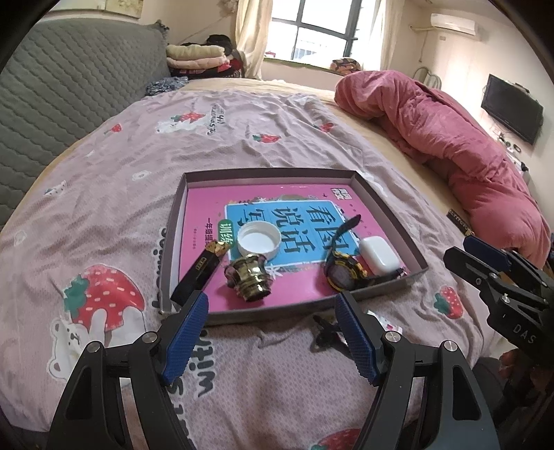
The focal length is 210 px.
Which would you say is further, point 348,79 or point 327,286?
point 348,79

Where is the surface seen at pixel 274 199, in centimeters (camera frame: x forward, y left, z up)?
(31.7, -0.1, 5.6)

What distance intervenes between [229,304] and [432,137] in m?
0.718

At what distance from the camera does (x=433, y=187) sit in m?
0.508

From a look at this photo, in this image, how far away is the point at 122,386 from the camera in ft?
0.387

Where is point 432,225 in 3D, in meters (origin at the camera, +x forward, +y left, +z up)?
(0.330, -0.307, 0.024)

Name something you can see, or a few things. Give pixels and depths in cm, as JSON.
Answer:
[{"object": "brass fitting", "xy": [249, 277], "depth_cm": 18.3}, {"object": "white cap", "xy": [258, 239], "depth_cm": 24.4}, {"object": "bedsheet", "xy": [104, 194], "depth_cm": 27.3}, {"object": "white earbud case", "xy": [379, 254], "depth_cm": 23.6}, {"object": "watch", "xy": [342, 270], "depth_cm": 20.2}, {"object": "shallow box", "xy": [176, 222], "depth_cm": 24.4}]

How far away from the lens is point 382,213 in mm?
303

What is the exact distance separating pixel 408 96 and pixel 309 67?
7.541ft

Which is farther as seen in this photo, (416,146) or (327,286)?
(416,146)

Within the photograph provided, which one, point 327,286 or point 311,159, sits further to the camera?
point 311,159

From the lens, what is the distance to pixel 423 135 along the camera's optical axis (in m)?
0.525

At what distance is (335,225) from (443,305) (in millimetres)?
201

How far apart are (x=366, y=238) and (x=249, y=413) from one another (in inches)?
9.24

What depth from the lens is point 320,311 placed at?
0.205 metres

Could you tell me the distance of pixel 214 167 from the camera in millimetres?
375

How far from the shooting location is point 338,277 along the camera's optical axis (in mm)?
208

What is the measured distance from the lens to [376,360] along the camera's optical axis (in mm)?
62
